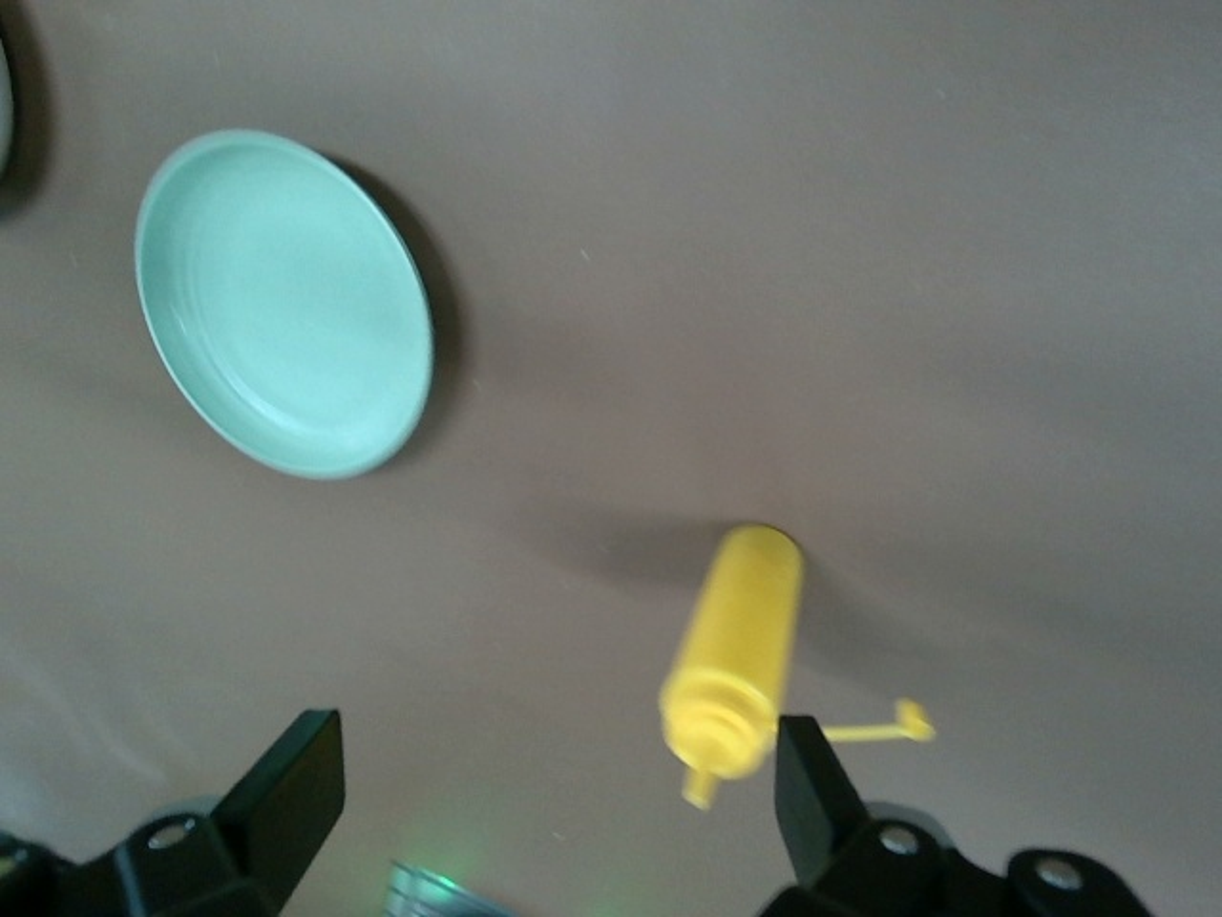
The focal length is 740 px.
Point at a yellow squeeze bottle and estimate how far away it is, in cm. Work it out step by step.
Location: (722, 692)
Edges: (676, 655), (785, 677)
Size in the image = √((785 − 676)² + (677 − 655)²) = 111 px
Physical size ≈ 4.8 cm
Depth = focal length × physical size ÷ size in the image = 740 × 4.8 ÷ 111 = 32.0 cm
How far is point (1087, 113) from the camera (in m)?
0.302
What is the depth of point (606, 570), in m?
0.463
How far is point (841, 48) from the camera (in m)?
0.318
